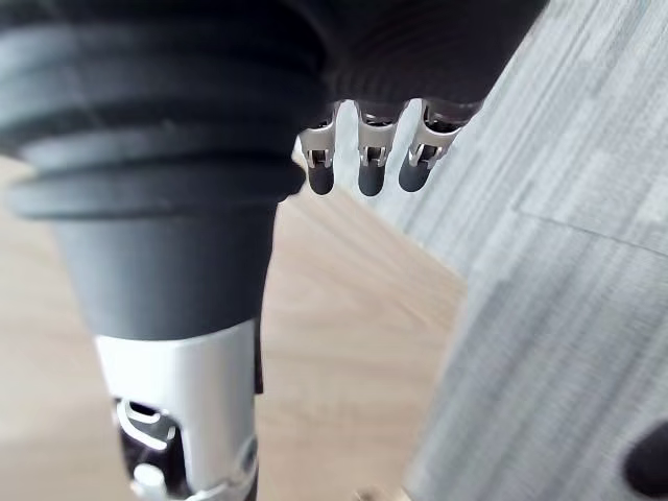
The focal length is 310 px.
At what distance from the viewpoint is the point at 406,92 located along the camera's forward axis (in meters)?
0.077

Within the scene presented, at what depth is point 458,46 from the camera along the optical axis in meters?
0.065

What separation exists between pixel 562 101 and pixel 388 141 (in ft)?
2.389

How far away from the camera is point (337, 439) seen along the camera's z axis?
1.491 ft

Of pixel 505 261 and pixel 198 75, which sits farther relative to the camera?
pixel 505 261

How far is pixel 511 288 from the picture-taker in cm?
59.9

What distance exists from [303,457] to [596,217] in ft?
2.024

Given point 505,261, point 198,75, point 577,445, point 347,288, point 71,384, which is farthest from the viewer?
point 505,261

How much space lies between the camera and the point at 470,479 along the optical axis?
1.826ft

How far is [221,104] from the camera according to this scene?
0.162 ft

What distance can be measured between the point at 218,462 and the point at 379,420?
0.513m

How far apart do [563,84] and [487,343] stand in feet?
1.859

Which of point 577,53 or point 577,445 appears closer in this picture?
point 577,445

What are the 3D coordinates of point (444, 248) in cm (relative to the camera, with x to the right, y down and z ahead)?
(27.2, -3.5, 71.1)

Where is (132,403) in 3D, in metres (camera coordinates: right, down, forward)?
(-0.037, 0.027, 0.060)

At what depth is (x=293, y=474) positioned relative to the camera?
409 mm

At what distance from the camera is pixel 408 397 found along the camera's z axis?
56.3 cm

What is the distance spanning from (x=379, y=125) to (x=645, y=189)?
63.4 centimetres

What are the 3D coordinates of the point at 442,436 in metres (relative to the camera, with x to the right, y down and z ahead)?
(0.227, 0.333, 0.604)

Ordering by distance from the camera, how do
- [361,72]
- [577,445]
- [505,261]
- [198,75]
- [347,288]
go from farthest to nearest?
1. [505,261]
2. [577,445]
3. [347,288]
4. [361,72]
5. [198,75]

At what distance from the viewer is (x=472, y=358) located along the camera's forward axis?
23.98 inches

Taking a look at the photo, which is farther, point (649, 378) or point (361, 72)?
point (649, 378)

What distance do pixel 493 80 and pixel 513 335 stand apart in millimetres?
613
